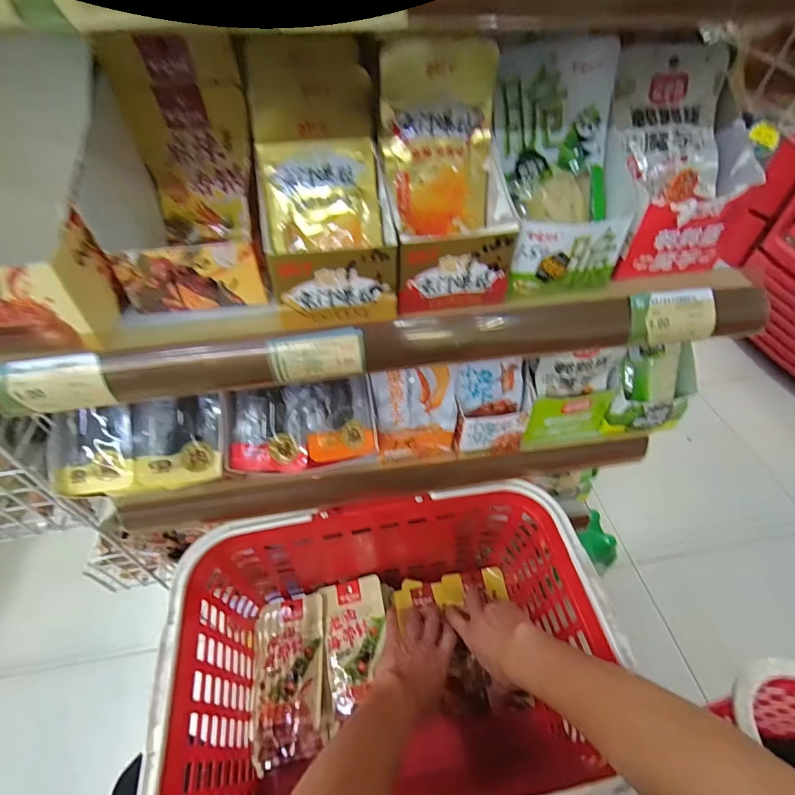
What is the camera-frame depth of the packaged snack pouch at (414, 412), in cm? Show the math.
Opposite edges: (414, 367), (414, 458)
Physical span across the view ~ 9.2 cm
Span in the image = 458 - 367 = 91 px
Focal length ~ 430 px
Distance = focal length * physical span / span in the image = 430 * 9.2 / 91 = 43.5 cm
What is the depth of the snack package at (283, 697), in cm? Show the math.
Opposite edges: (289, 599), (286, 765)
Physical span across the view ~ 21.4 cm
Span in the image = sqrt((289 - 286)**2 + (765 - 599)**2) = 166 px
Distance = focal length * physical span / span in the image = 430 * 21.4 / 166 = 55.4 cm
